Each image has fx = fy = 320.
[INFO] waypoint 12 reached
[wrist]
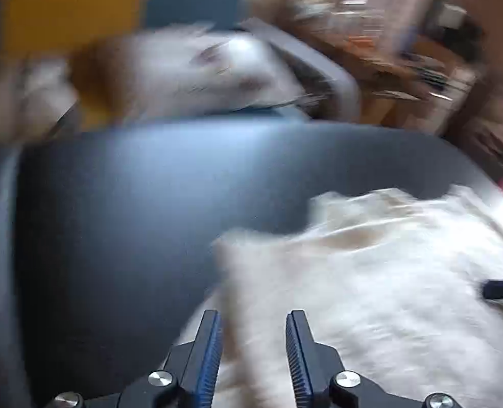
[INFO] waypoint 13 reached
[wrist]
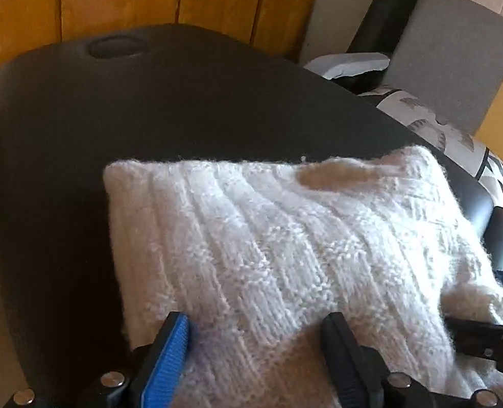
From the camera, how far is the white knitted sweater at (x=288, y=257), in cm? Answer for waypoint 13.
Roughly 13.1 cm from the viewpoint.
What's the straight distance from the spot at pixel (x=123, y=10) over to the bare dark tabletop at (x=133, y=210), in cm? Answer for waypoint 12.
It's about 76.0 cm.
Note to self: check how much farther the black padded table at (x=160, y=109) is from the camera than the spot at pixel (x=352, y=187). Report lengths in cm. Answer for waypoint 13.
19.4 cm more distance.
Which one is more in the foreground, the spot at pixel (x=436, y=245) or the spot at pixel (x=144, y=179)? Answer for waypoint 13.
The spot at pixel (x=436, y=245), by the look of it.
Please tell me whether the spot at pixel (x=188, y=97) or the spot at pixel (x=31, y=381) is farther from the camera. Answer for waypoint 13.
Farther: the spot at pixel (x=188, y=97)
